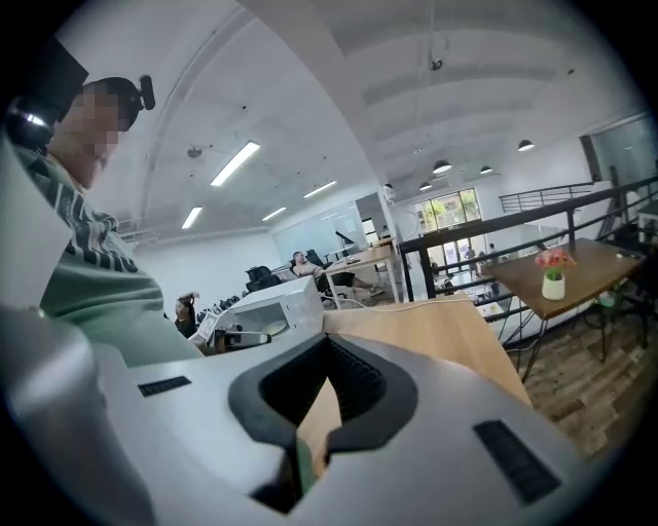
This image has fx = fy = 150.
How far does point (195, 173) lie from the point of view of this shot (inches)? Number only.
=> 101.3
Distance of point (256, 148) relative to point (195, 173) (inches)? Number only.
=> 83.7
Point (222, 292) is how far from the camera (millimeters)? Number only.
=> 4652
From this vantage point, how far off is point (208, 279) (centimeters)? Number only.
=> 435.3
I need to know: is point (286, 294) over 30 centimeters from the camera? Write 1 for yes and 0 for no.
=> 1
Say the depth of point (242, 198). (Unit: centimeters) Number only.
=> 473.0
